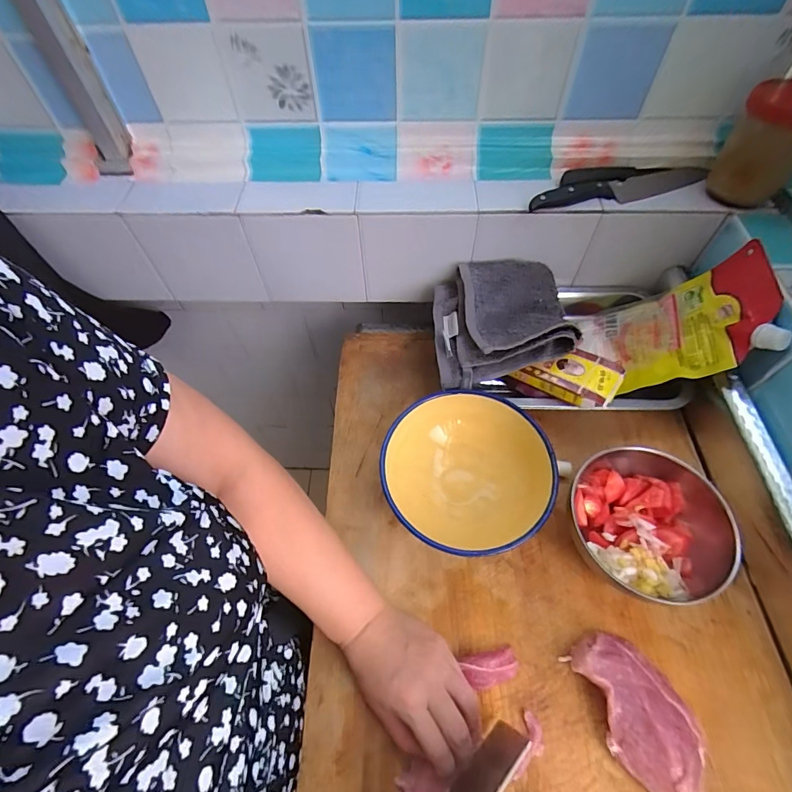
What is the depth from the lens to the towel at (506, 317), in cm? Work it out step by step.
Edge pixels: (434, 333), (580, 333)
Physical size across the view ≈ 18.3 cm
Size in the image = 580 − 434 = 146 px
Focal length ≈ 420 px
Depth = focal length × physical size ÷ size in the image = 420 × 18.3 ÷ 146 = 52.6 cm
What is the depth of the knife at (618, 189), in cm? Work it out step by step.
Edge pixels: (539, 193), (705, 178)
Physical size across the view ≈ 20.1 cm
Size in the image = √((705 − 539)² + (193 − 178)²) = 167 px
Depth = focal length × physical size ÷ size in the image = 420 × 20.1 ÷ 167 = 50.6 cm
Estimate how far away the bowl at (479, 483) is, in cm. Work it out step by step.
Edge pixels: (379, 474), (559, 474)
Physical size across the view ≈ 19.2 cm
Size in the image = 559 − 379 = 180 px
Depth = focal length × physical size ÷ size in the image = 420 × 19.2 ÷ 180 = 44.8 cm
